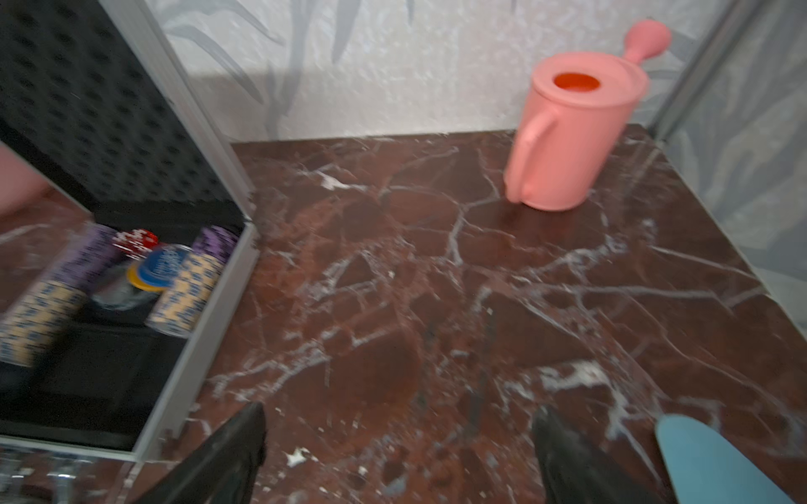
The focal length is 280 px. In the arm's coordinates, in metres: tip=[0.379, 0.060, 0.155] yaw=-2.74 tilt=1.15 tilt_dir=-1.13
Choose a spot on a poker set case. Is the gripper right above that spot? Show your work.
Poker set case: pixel (105, 119)
Going straight down, the gripper lands at: (413, 462)
Offset right in the image ≈ -0.264 m
Offset up in the image ≈ 0.225 m
Image right, in the arm's axes = (cos(yaw), sin(yaw)) = (cos(-2.74), sin(-2.74)) = (-0.920, -0.391)
Image up, in the arm's axes = (-sin(yaw), cos(yaw)) = (0.391, -0.920)
Move = offset right * image right + offset up * image up = -0.264 * (-0.920, -0.391) + 0.225 * (0.391, -0.920) = (0.331, -0.104) m
Target = tip + move = (0.379, 0.060) + (0.331, -0.104) = (0.710, -0.044) m
Length of the move = sqrt(0.331^2 + (-0.104)^2) = 0.347 m
Lined up (within 0.02 m)? 0.347 >= 0.02, so no
